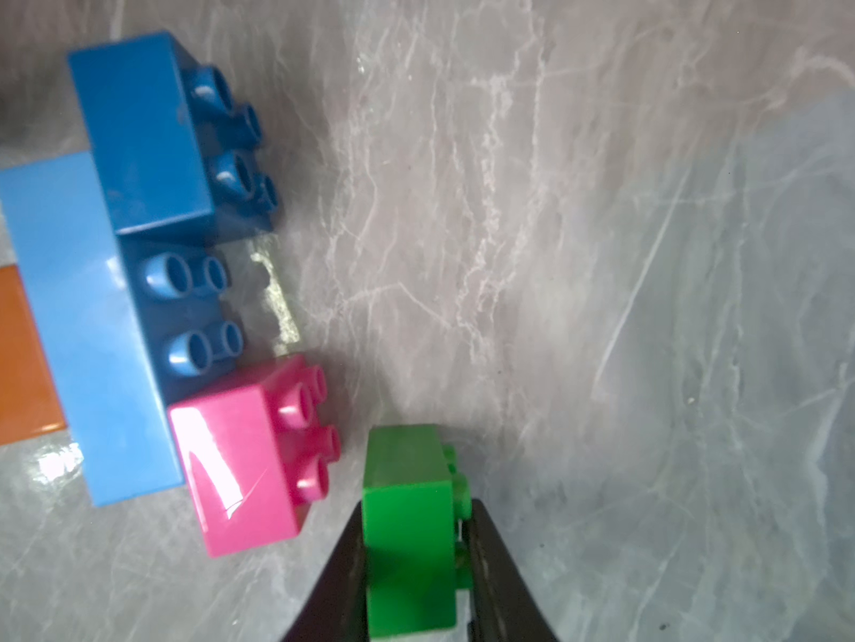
### From the camera's view, the space between the green brick at 416,500 and the pink brick at 258,451 lies on which side of the pink brick at 258,451, right or left?
right

### If a robot sorting these two by position mixed up its rule and ordered them left-to-right instead of right-to-left, which comes first, the pink brick at 258,451 or the green brick at 416,500?
the pink brick

### If the image is covered over from the bottom upward, is the green brick at 416,500 hidden before the orange brick at 16,382?
yes

### With columns numbered from the left edge, is the column shift that would bring the orange brick at 16,382 to the centre negative or positive?
positive

### From the camera's view, to sweep the orange brick at 16,382 away from the gripper, do you sweep to the left?
yes

